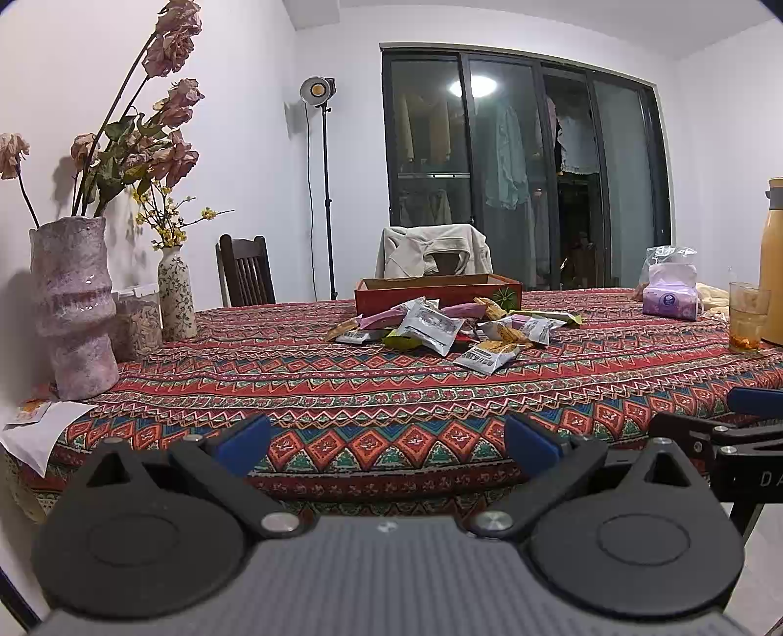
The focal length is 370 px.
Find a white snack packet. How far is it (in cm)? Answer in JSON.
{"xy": [425, 323], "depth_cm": 52.4}
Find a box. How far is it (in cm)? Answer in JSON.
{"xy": [376, 294], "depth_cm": 69.0}
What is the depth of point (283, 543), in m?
0.05
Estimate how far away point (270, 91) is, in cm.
156.0
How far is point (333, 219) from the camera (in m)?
2.17
